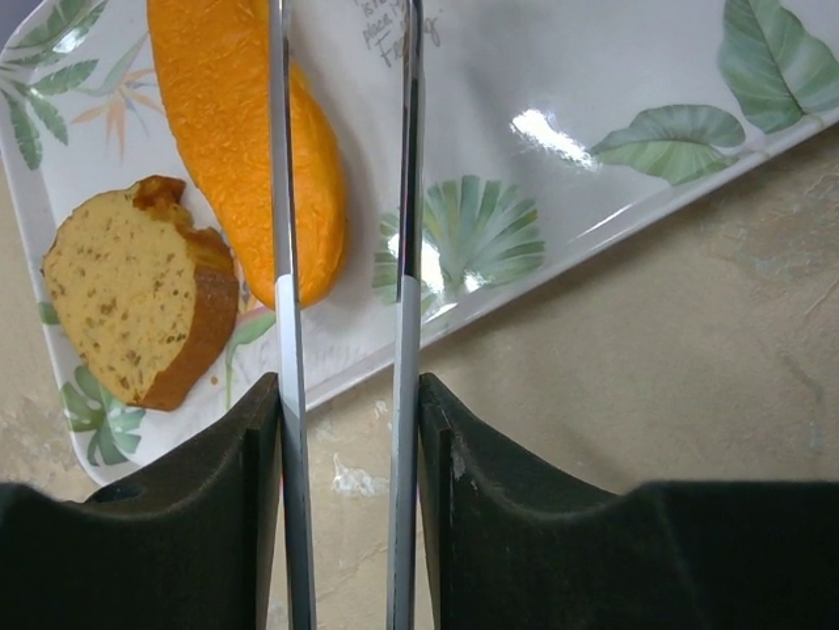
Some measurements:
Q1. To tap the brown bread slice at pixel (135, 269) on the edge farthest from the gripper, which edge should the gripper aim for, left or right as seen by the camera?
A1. Left.

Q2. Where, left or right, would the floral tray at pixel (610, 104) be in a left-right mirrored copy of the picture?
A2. Left.

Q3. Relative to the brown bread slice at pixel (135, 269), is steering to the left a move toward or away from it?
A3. Toward.

